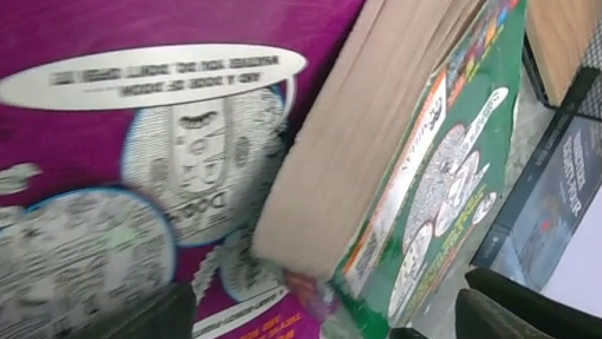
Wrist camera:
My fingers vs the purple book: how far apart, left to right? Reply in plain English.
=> The arm's lateral step to align the jaws with the purple book is 0.041 meters left.
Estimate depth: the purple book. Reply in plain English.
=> The z-distance from the camera to the purple book is 0.110 meters.
